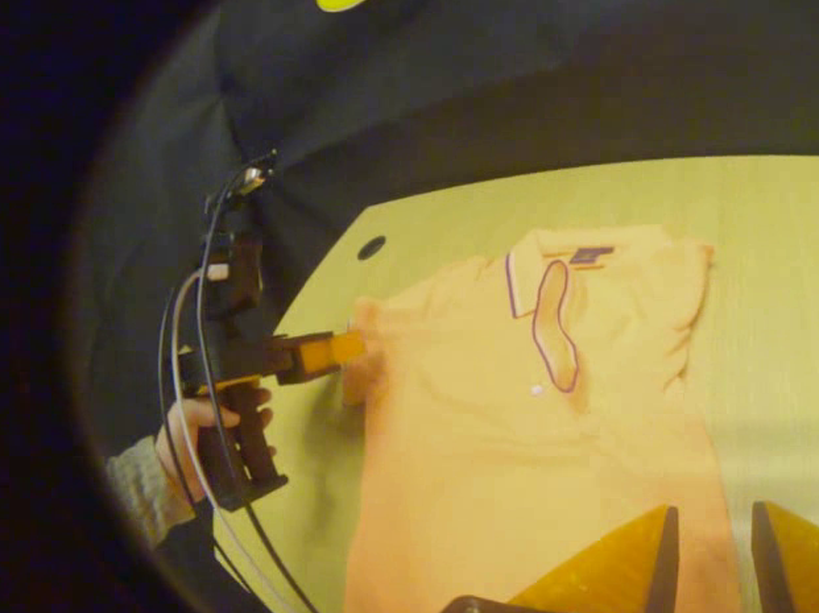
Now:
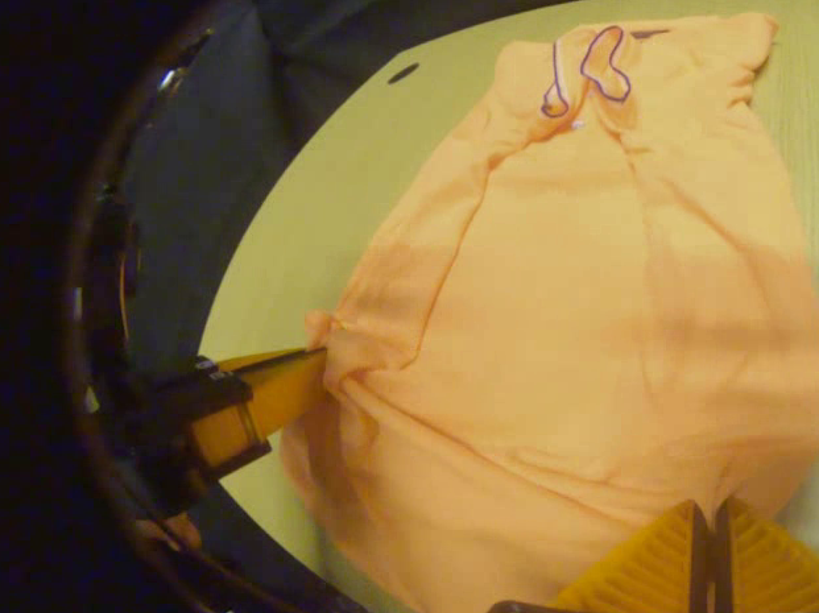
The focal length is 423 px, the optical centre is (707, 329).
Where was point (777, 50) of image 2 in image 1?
[715, 276]
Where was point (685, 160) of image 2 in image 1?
[630, 452]
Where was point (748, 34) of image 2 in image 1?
[685, 270]
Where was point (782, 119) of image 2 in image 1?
[716, 387]
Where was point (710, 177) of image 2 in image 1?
[651, 472]
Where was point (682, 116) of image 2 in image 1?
[625, 397]
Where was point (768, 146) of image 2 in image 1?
[700, 435]
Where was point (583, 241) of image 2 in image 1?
[558, 526]
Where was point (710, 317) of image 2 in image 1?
hidden
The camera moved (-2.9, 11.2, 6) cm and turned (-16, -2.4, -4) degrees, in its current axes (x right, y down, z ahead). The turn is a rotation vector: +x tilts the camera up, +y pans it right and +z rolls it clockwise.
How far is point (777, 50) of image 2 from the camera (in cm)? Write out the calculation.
In image 1: (715, 276)
Lens distortion: too large to triangulate
Depth: about 27.8 cm
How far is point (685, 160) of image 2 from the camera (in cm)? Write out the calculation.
In image 1: (630, 452)
Lens distortion: too large to triangulate
Depth: about 20.7 cm
